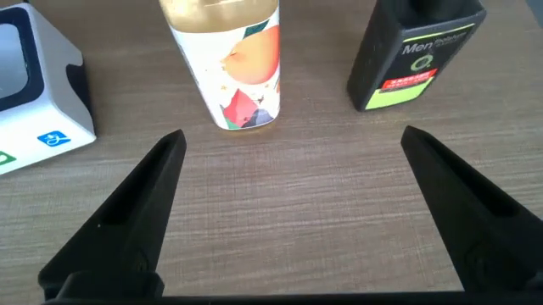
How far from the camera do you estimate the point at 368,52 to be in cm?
22.0

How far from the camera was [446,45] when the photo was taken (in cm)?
19.6

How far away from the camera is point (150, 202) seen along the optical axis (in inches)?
3.24

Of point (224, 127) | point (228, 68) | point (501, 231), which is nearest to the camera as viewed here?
point (501, 231)

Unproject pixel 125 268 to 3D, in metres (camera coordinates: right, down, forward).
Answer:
(-0.034, 0.028, 0.065)

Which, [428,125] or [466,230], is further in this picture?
[428,125]

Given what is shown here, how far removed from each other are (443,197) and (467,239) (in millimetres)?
15

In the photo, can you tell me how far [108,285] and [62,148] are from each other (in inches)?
9.50

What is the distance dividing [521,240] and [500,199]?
0.58 inches

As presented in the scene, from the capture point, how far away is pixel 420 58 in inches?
8.01

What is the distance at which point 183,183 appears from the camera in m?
0.24

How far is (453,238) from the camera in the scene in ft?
0.28

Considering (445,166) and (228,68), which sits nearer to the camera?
(445,166)

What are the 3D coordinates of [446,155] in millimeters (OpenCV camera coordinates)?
(62, 2, 96)

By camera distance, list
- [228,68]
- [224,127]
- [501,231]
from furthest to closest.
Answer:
[224,127]
[228,68]
[501,231]

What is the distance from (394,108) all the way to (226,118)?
16.0 centimetres

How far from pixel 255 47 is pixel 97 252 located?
0.15 metres

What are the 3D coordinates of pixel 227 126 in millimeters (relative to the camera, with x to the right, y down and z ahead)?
(-39, -22, 250)

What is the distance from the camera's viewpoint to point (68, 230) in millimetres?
228

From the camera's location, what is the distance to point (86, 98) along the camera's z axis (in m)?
0.26

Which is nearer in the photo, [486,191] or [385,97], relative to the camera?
[486,191]

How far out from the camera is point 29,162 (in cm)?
24.3
